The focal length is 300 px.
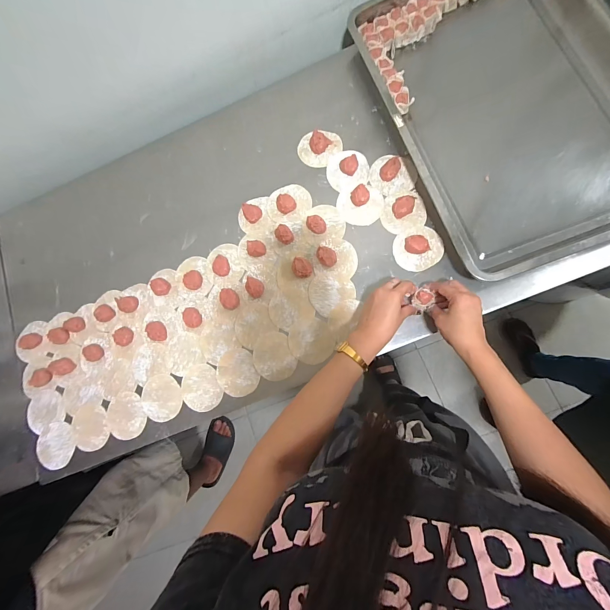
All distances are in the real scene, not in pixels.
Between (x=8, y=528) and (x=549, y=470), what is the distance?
0.850 metres

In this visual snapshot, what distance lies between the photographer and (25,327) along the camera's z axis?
0.620m

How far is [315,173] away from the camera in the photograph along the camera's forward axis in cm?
58.9

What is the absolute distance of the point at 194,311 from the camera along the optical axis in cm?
57.1

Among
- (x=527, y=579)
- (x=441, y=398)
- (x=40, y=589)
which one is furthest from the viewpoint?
(x=441, y=398)

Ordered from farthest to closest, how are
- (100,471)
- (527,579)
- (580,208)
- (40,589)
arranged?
(100,471), (40,589), (580,208), (527,579)

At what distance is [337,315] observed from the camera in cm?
53.4

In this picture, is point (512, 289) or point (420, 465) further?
point (512, 289)

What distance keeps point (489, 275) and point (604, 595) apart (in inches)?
15.41

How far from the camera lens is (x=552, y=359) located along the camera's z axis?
3.392 ft

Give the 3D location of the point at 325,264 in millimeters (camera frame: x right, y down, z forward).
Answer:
(37, -72, 536)

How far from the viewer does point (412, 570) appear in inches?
6.45

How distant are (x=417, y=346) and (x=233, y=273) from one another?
93.9 centimetres

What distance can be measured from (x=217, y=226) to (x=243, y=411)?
37.61 inches

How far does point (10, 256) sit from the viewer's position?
647 millimetres

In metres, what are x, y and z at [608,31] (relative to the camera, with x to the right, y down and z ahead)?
(0.528, -0.476, 0.521)

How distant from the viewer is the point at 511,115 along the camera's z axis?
0.636 m

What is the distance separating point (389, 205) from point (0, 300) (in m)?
0.840

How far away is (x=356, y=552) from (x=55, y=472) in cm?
67.3

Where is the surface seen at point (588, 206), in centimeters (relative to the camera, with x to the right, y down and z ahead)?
(47.2, -16.4, 49.8)

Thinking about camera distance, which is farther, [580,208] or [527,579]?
[580,208]

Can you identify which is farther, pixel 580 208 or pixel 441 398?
pixel 441 398

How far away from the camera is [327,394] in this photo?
0.384m
